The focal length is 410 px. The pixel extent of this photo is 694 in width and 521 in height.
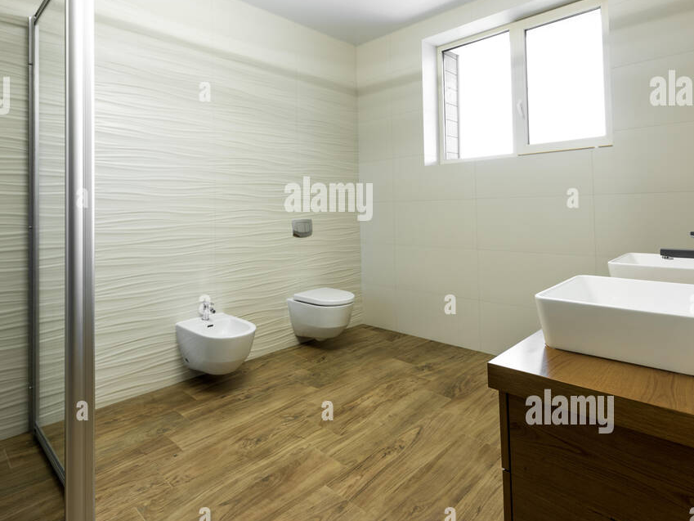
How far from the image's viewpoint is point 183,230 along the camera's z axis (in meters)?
2.58

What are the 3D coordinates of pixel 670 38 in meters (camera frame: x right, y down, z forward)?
(1.74, -1.21, 2.23)

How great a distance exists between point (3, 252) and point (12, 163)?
1.19 feet

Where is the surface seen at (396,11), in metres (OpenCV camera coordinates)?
(0.37, -1.91, 3.05)

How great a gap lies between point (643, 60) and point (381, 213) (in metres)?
2.05

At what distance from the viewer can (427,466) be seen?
5.96 feet

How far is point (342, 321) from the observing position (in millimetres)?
2986

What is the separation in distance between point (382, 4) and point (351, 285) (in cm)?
228

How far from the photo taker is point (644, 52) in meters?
2.32

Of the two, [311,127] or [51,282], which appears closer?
[51,282]

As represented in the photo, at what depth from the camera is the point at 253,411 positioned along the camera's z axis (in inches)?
89.7

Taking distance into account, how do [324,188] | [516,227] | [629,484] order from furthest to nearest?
[324,188] → [516,227] → [629,484]

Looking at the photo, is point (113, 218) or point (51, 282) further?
point (113, 218)

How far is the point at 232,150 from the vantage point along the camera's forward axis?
2.81 m

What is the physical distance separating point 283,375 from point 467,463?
133cm

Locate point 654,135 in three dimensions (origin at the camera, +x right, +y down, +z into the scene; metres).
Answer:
(1.69, -0.70, 2.31)

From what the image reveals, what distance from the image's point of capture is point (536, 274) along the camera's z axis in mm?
2795

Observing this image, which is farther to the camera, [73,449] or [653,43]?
[653,43]

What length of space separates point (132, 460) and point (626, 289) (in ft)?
6.69

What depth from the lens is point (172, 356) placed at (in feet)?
8.49

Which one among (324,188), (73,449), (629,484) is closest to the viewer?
(629,484)

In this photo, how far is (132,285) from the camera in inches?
93.4

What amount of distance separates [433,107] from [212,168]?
187 centimetres
